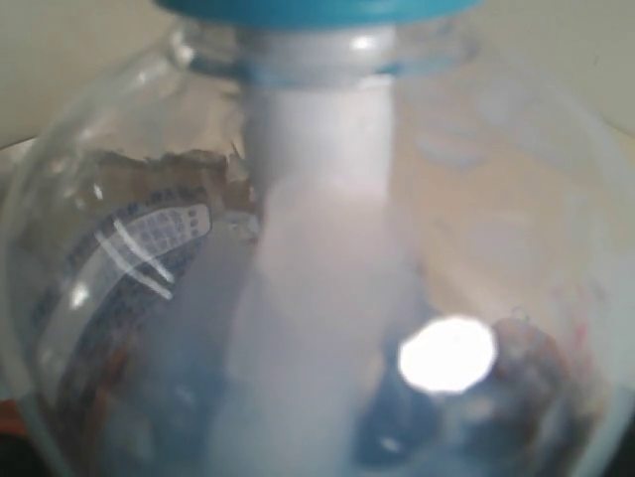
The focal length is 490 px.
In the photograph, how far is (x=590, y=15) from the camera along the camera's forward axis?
1.355 ft

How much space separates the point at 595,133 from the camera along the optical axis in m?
0.408

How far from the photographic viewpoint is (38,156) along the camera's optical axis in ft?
1.068

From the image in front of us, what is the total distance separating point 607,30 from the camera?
0.407 m

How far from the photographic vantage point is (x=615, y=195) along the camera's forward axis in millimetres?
360

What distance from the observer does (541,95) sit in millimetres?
431

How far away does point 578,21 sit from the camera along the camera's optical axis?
42.3cm

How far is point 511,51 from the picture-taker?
0.475m

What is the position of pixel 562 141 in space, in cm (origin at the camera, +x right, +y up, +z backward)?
(19.6, 6.2, -39.2)

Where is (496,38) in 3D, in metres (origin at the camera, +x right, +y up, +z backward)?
(0.179, 0.179, -0.487)

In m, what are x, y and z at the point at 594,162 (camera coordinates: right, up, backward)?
(0.216, 0.044, -0.382)

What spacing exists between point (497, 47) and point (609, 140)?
0.457 feet

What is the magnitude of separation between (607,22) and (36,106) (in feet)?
1.500

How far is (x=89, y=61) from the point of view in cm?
42.8

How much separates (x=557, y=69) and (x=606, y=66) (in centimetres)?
4.4
